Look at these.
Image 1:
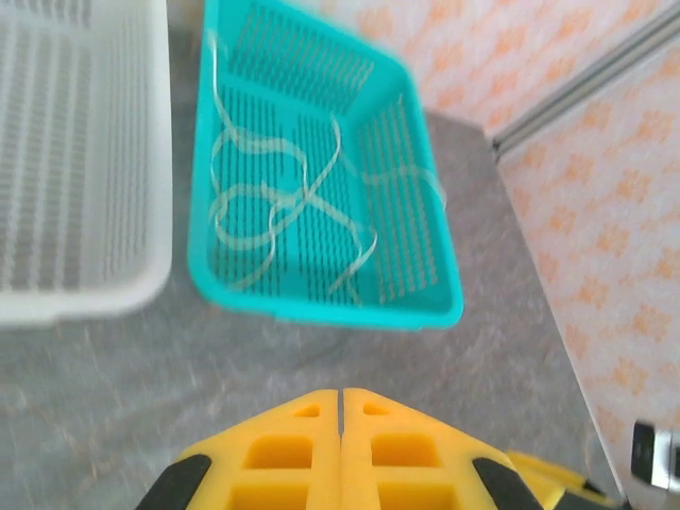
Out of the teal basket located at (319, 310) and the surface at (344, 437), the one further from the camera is the teal basket located at (319, 310).
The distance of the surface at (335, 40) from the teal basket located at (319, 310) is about 0.34 m.
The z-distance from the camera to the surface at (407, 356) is 0.48 m.
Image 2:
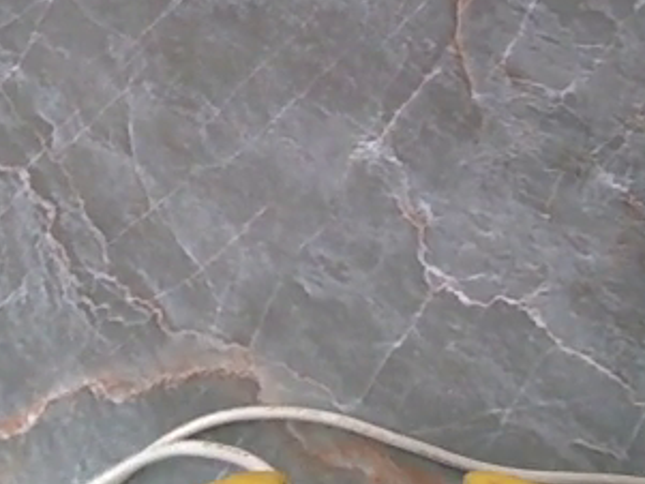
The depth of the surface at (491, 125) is 0.14 m.
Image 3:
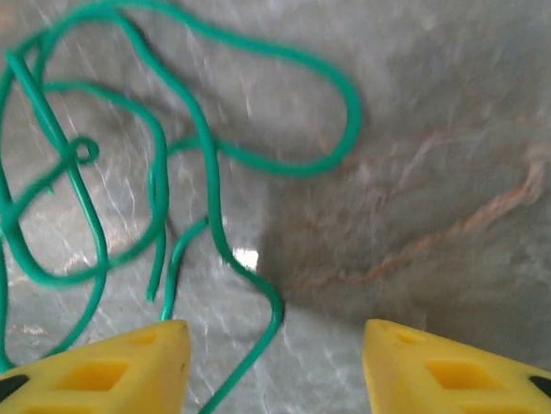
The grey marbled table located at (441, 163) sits 0.08 m from the camera.
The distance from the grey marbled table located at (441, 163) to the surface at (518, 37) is 0.03 m.
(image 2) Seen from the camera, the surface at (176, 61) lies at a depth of 0.15 m.
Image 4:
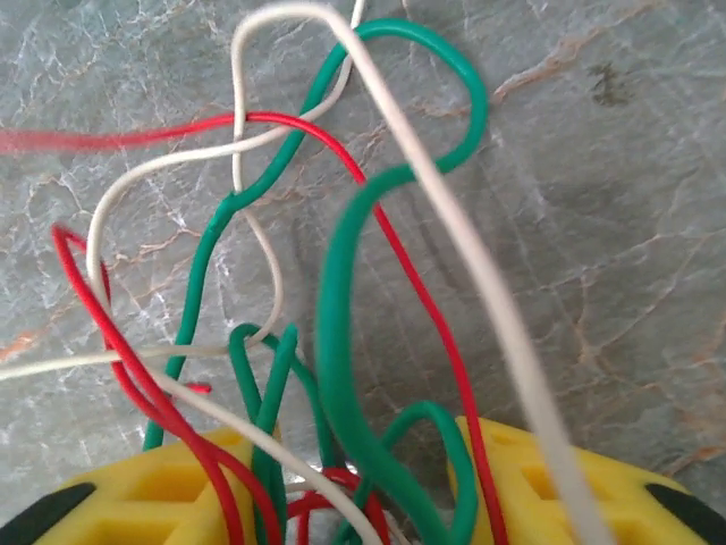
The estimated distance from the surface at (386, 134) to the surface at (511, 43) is 0.03 m.
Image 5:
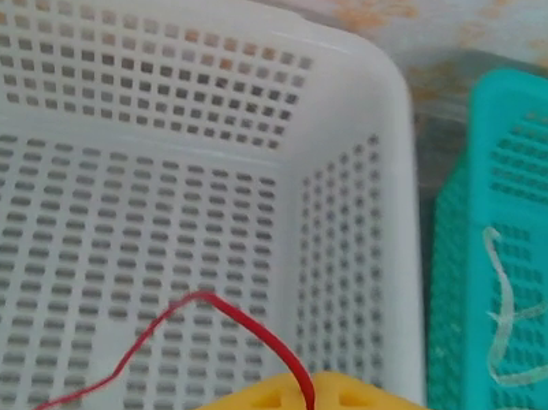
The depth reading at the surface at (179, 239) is 0.33 m.
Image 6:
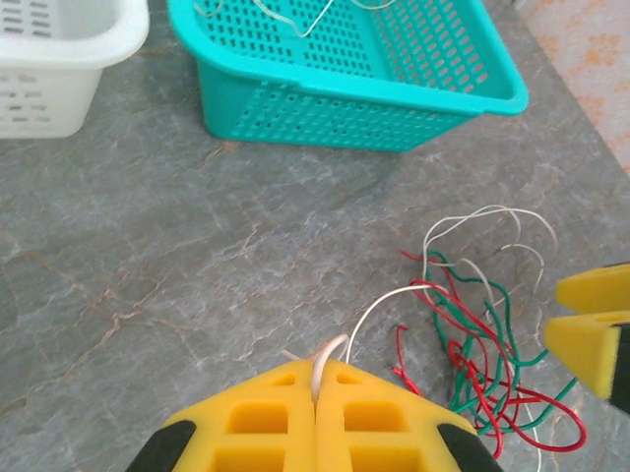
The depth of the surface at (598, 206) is 0.47 m.
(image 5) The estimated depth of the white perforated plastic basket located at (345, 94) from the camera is 0.30 m.
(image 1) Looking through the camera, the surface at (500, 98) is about 0.74 m away.
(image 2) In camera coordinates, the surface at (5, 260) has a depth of 0.14 m.
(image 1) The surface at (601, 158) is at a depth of 0.72 m.
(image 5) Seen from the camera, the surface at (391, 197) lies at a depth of 0.26 m.
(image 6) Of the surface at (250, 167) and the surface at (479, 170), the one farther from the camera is the surface at (479, 170).
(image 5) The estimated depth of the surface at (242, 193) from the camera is 0.35 m.
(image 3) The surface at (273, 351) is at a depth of 0.11 m.
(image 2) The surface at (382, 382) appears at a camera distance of 0.13 m.
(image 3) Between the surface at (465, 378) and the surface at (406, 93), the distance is 0.06 m.
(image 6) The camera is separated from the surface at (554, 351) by 0.19 m.
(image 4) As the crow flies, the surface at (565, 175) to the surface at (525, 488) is 0.05 m.
